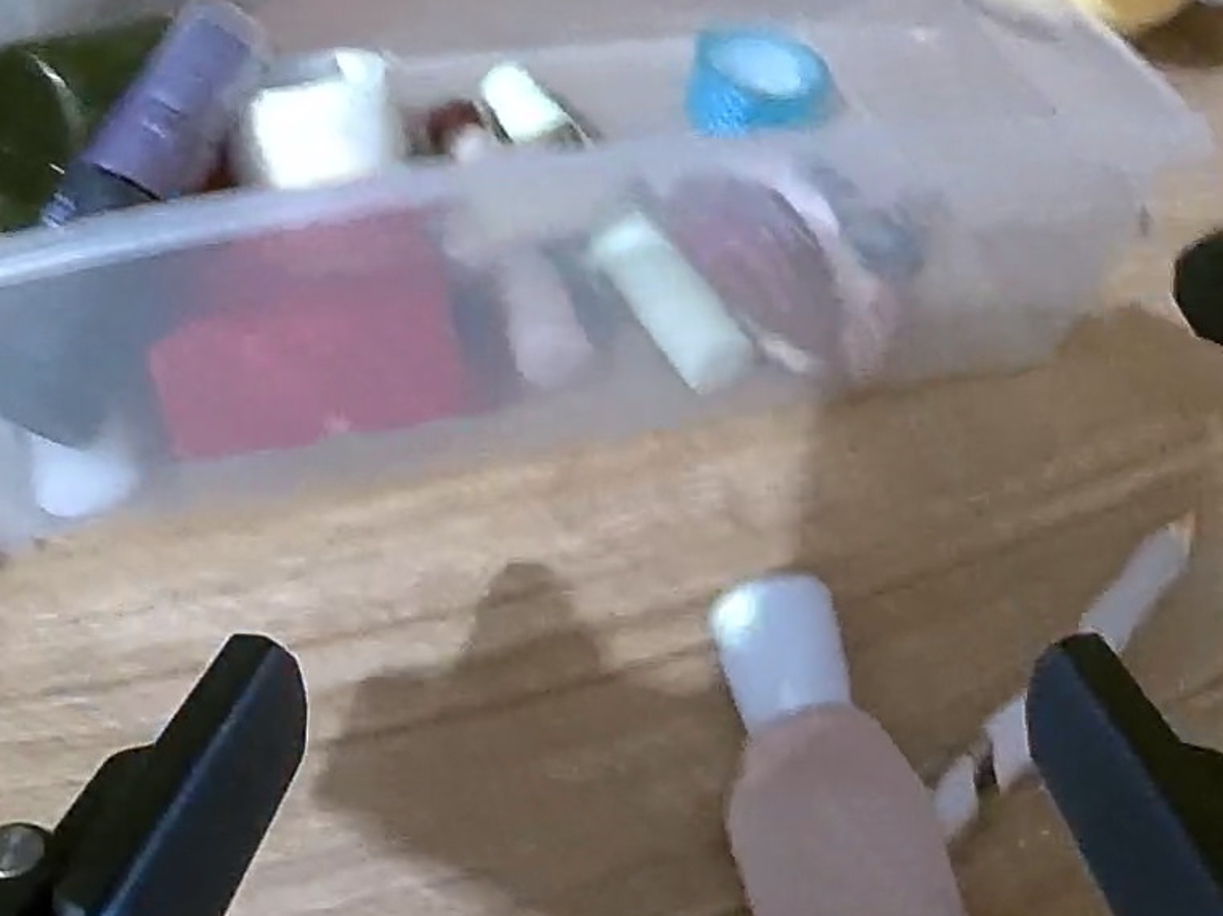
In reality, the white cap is 2.0cm wide.
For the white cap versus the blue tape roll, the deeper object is the blue tape roll.
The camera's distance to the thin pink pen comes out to 19.1cm.
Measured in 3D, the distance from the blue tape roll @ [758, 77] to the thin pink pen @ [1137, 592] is 16.8cm.
